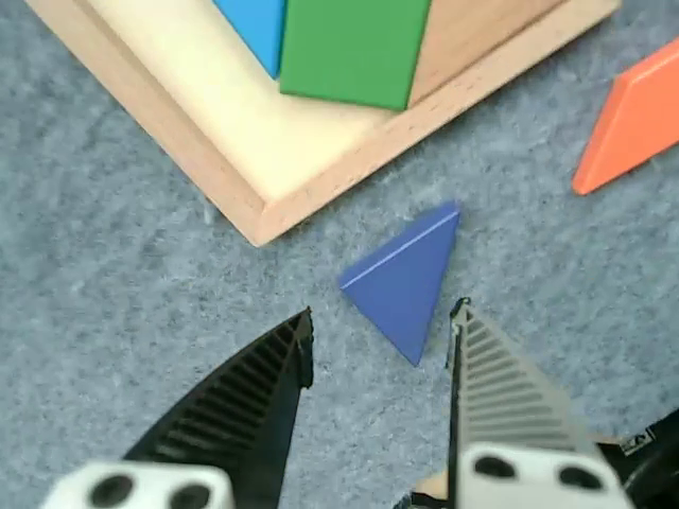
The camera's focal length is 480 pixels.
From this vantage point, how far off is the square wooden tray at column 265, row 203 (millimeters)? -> 149 millimeters.
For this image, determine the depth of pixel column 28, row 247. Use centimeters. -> 16.0 centimeters.
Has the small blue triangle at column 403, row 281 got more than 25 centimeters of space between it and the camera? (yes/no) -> No.
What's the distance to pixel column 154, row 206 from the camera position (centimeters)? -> 15.4 centimeters.
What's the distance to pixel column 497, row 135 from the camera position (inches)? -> 5.7 inches.
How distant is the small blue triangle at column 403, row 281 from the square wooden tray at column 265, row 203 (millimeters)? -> 51 millimeters.
